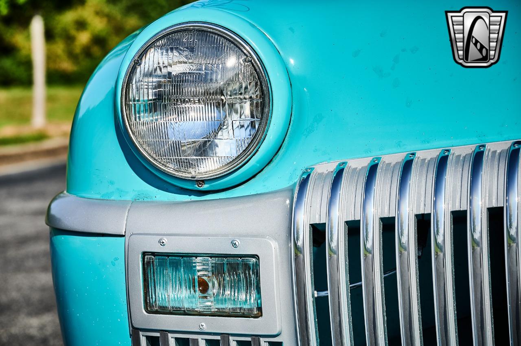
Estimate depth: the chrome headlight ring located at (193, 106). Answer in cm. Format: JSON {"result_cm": 109.4}
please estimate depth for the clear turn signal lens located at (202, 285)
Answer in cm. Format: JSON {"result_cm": 107.9}
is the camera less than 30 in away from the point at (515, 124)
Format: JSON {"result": false}
